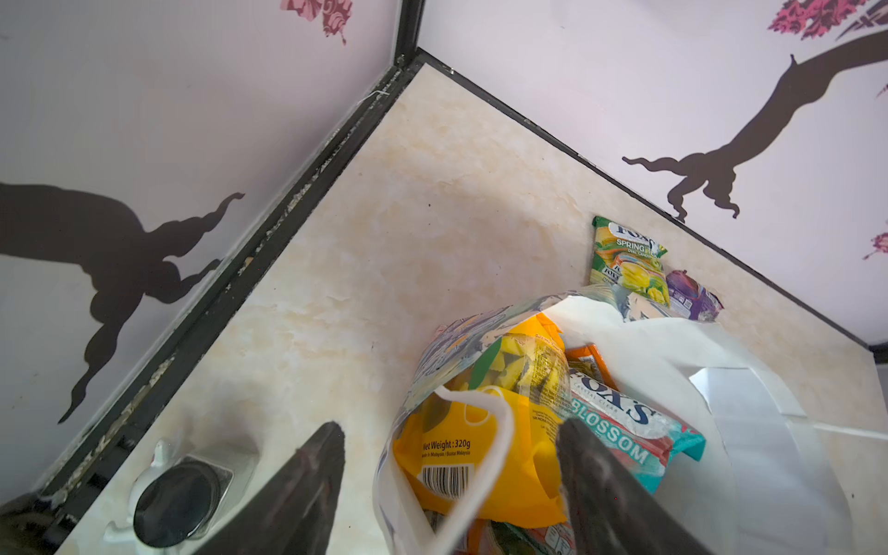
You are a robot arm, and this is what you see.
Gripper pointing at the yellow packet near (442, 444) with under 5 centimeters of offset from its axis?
No.
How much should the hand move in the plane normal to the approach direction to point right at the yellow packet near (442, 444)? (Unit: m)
0.002 meters to the left, then 0.117 meters down.
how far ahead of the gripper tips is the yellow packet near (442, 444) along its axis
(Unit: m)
Approximately 0.081 meters.
